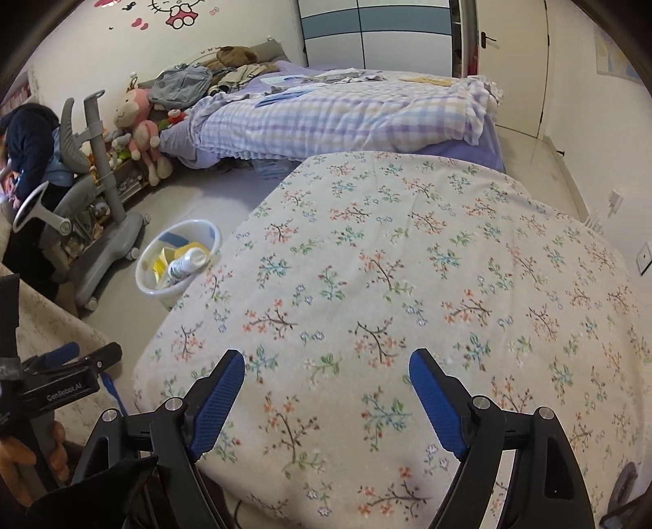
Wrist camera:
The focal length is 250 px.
How far is the point at column 170, row 475 from where the picture was taken?
Close to 41mm.
For this image, determine the depth of the floral cloth at pixel column 408, row 285.
273mm, roughly.
Identify the one closer to the camera: the point at column 392, row 76 or the bin at pixel column 179, row 260.
It looks like the bin at pixel column 179, row 260 is nearer.
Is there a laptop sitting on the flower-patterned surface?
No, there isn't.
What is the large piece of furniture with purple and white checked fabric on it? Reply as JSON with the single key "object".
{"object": "bed"}
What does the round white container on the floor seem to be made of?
Plastic
How far back from the lens is the point at column 125, row 226?
It's roughly 904mm from the lens.
